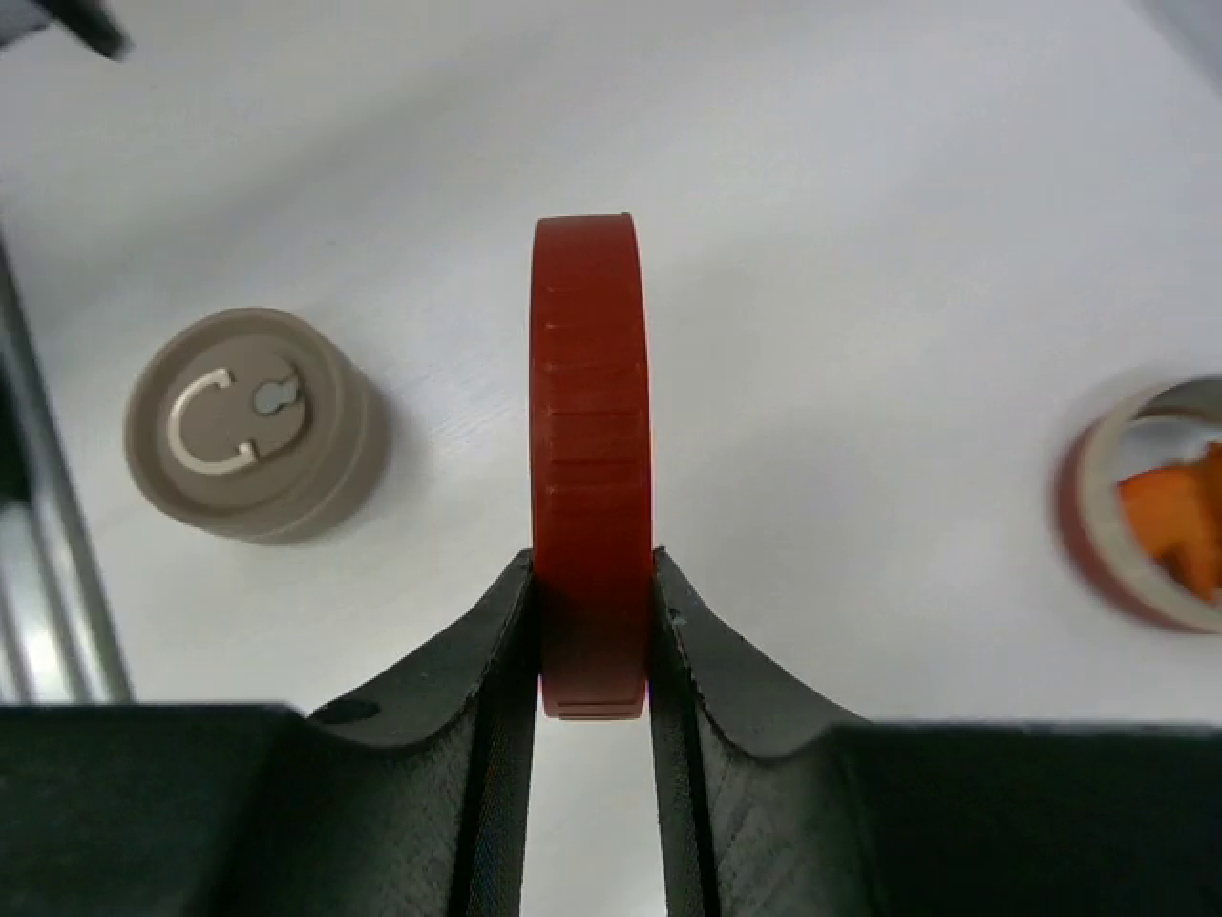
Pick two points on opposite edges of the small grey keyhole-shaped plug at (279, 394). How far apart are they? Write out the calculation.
Real span ~ 2.4 cm
Endpoints: (254, 403), (298, 388)
Span in pixels = sqrt((298 - 254)**2 + (403 - 388)**2) = 46 px
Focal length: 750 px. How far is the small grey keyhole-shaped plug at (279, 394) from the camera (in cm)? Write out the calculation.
Depth = focal length * real span / span in pixels = 750 * 2.4 / 46 = 39.1 cm
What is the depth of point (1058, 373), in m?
0.386
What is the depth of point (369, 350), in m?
0.436
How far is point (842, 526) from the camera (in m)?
0.379
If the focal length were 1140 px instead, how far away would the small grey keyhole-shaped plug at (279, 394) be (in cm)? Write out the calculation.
Depth = focal length * real span / span in pixels = 1140 * 2.4 / 46 = 59.5 cm
